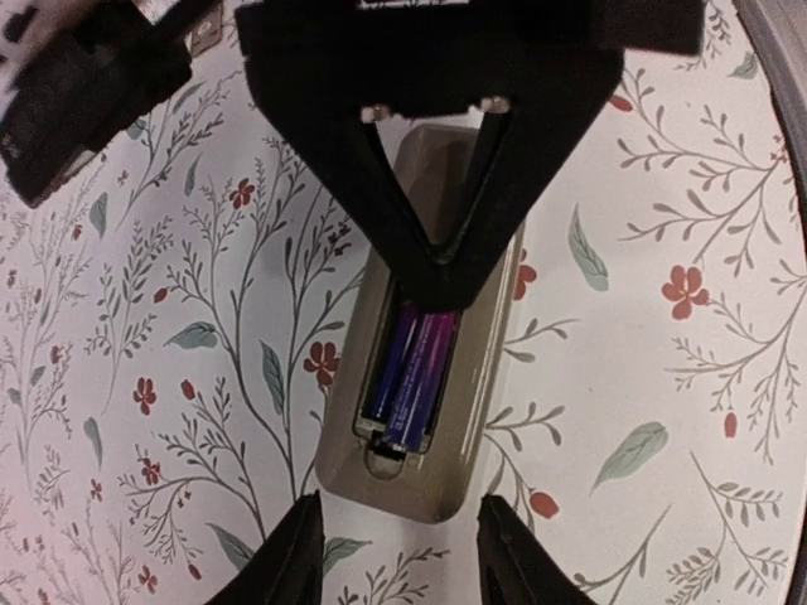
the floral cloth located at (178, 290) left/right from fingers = Left 103 mm.
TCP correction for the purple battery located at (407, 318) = Right 2 mm and up 27 mm.
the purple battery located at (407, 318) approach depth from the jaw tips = 49 mm.
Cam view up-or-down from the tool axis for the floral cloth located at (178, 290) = Up.
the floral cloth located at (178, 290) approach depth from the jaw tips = 102 mm.
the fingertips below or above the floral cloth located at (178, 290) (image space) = Below.
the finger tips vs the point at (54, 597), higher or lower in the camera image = Higher.
